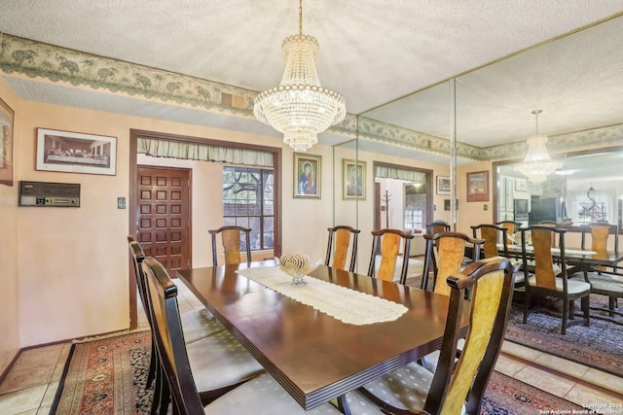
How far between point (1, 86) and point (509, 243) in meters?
4.35

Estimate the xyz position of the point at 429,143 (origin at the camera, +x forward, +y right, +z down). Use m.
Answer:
(3.33, 1.37, -0.74)

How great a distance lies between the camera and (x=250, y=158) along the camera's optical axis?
12.1 ft

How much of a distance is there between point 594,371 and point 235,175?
224 inches

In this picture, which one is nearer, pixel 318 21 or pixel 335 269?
pixel 318 21

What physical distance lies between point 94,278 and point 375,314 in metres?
2.73

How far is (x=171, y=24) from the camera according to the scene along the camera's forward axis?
6.58 feet

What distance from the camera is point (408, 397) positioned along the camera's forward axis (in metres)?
1.13

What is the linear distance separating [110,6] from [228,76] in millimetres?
1080

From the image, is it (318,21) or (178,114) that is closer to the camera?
(318,21)

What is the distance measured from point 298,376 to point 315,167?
348cm

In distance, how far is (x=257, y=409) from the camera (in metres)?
1.05

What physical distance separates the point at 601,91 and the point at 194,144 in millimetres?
3671

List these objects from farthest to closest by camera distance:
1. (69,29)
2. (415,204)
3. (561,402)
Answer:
1. (415,204)
2. (69,29)
3. (561,402)

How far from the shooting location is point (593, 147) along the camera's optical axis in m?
2.09

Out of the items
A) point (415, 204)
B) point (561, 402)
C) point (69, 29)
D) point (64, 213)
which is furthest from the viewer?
point (415, 204)

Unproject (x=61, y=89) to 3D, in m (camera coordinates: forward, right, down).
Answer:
(2.31, -2.00, -0.95)

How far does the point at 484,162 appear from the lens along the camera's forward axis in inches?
111

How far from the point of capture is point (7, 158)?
2150mm

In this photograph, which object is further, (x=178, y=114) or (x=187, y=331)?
(x=178, y=114)

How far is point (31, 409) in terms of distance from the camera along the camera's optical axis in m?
1.72

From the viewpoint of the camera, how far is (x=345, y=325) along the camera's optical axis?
1.23 meters

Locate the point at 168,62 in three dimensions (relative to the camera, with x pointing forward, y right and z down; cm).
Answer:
(253, -125, -127)
